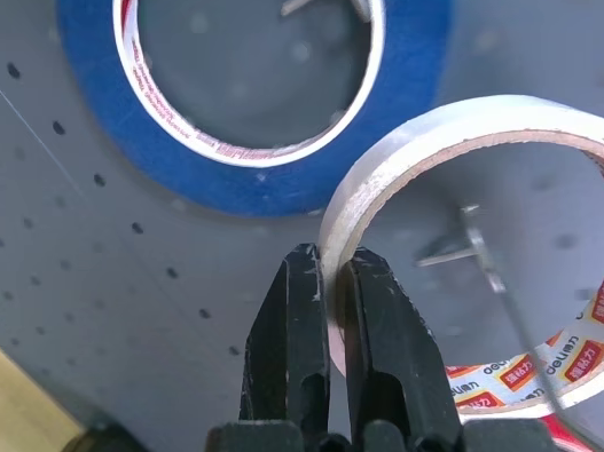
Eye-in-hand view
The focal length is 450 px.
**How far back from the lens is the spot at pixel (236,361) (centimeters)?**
roughly 21.9 cm

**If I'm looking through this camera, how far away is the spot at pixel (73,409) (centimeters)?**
roughly 26.4 cm

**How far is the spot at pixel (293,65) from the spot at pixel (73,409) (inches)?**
roughly 9.4 in

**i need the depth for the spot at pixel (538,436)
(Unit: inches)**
roughly 2.5 in

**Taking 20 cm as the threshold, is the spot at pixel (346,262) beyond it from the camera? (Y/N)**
N

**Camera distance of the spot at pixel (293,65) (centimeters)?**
roughly 14.8 cm

